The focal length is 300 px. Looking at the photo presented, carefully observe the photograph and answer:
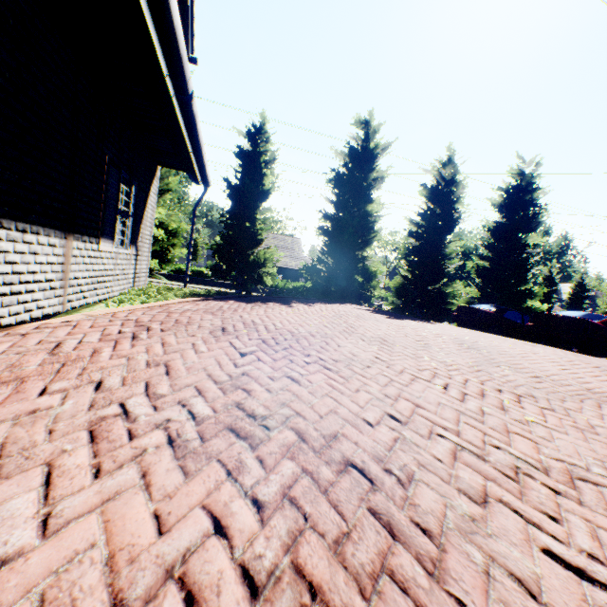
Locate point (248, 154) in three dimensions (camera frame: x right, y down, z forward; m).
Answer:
(-2.70, -7.28, 14.79)

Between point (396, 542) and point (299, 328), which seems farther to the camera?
point (299, 328)

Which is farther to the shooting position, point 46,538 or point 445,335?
point 445,335

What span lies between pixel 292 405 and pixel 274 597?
5.05 ft

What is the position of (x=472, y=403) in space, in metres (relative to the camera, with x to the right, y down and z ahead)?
(1.84, 1.09, 3.29)

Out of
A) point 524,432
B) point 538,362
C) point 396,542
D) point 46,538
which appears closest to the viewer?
point 46,538

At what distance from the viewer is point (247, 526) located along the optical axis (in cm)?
134

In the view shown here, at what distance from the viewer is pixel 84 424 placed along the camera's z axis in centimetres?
190

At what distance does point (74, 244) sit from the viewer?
14.8 ft

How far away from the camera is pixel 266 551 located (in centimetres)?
124

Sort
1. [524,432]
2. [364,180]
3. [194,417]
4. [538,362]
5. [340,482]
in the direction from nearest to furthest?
1. [340,482]
2. [194,417]
3. [524,432]
4. [538,362]
5. [364,180]

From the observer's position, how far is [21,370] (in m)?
2.49

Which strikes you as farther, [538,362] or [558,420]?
[538,362]

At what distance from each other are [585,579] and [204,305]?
21.7 ft

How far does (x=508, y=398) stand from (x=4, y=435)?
15.0ft

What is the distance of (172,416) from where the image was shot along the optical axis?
2.14m

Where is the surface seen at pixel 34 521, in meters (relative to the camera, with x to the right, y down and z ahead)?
(-1.08, 0.87, 1.22)

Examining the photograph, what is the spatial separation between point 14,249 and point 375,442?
411cm

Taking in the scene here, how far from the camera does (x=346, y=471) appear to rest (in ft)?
6.00

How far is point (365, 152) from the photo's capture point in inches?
621

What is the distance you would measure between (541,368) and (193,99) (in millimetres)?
7089

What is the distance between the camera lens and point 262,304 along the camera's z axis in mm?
8188

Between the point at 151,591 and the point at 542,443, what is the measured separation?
3.00 m
